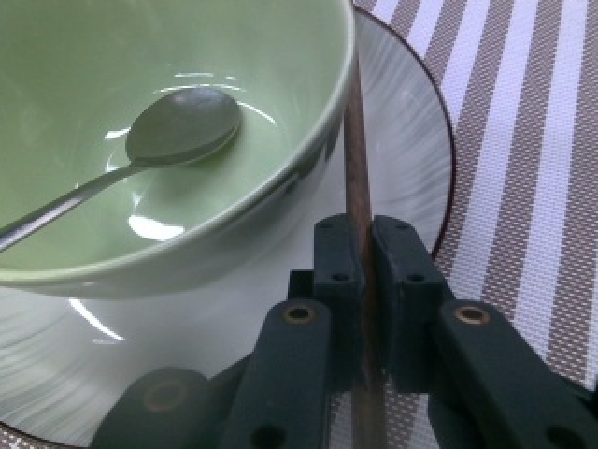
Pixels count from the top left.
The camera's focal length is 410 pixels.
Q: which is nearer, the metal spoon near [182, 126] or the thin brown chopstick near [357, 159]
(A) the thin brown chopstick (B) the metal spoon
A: (A) the thin brown chopstick
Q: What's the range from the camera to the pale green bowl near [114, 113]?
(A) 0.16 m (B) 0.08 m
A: (A) 0.16 m
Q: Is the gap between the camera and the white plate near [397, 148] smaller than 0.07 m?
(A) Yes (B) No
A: (B) No
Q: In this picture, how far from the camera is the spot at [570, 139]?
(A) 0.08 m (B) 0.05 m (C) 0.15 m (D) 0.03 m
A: (C) 0.15 m
